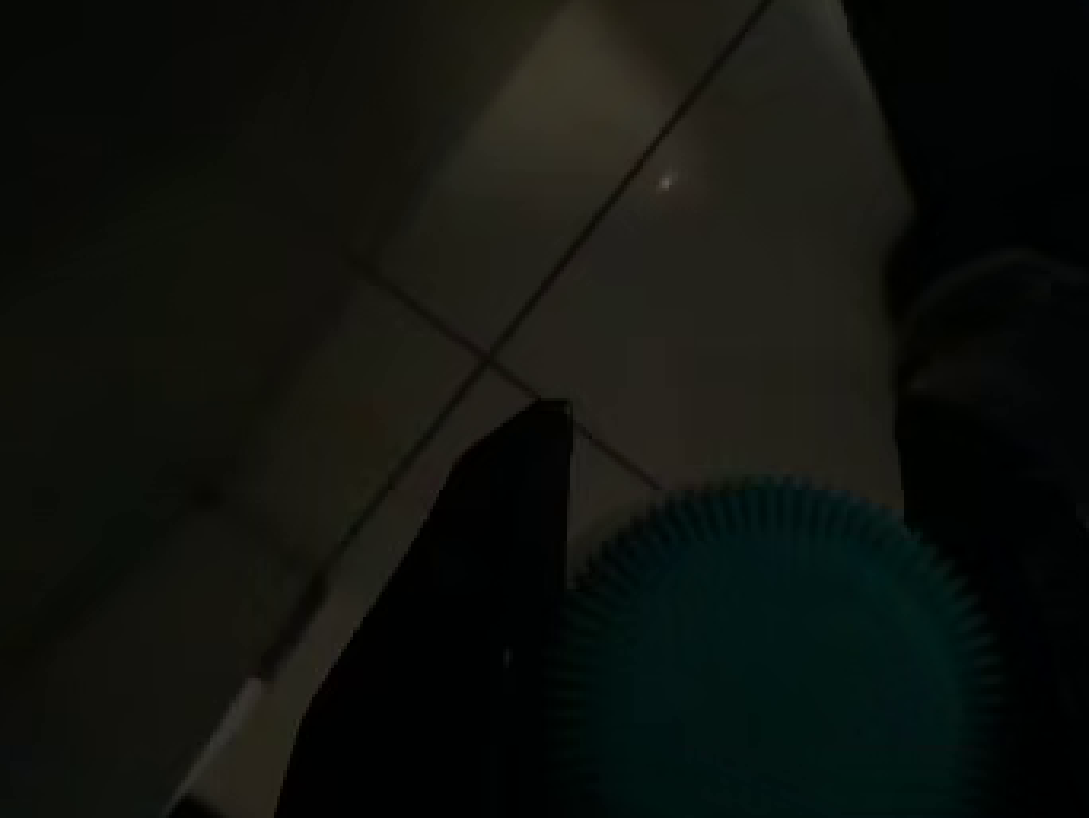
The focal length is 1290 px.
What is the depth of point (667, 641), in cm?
7.9
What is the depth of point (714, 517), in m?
0.084
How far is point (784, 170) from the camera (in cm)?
62.7
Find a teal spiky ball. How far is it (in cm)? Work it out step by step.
Pixel: (775, 666)
Edges: (556, 718), (988, 751)
Span in pixels = √((988 - 556)² + (751 - 718)²) = 433 px
Real span ≈ 2.6 cm
Depth = focal length · real span / span in pixels = 1290 · 2.6 / 433 = 7.7 cm
